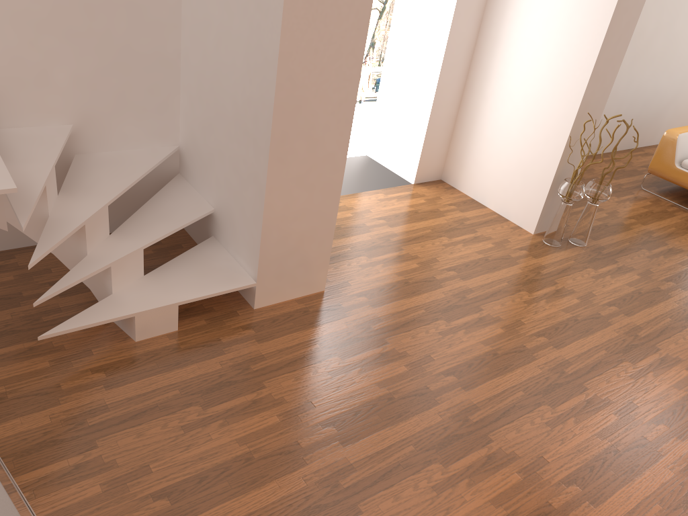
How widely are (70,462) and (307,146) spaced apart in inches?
71.4

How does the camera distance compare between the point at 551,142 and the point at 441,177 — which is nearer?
the point at 551,142

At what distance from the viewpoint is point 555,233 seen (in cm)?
475

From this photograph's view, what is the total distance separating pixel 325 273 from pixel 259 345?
69 centimetres

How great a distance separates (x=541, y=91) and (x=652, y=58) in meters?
3.11

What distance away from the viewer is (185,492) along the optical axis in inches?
93.3

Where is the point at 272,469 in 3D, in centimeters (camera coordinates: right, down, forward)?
(-30, 90, 252)

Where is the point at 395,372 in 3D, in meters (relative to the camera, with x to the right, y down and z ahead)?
(0.27, 0.61, 3.18)

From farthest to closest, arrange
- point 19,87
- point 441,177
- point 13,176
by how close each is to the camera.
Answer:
point 441,177 > point 19,87 > point 13,176

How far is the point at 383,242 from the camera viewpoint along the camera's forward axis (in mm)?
4415

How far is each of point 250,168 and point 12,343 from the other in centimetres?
146

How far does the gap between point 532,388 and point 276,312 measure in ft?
4.90

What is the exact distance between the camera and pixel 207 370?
2.98m

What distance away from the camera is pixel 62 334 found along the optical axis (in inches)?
110

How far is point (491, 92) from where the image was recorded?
197 inches

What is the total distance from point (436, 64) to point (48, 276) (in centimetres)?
338

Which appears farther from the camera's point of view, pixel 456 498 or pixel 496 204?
pixel 496 204

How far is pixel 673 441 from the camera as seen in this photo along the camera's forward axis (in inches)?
121

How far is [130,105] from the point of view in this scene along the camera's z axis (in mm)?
3588

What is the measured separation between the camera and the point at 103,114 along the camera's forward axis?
353 centimetres

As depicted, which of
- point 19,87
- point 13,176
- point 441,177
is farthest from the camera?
point 441,177

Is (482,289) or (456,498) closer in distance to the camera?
(456,498)

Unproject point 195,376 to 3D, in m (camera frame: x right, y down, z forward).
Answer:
(-0.73, 0.58, 2.93)
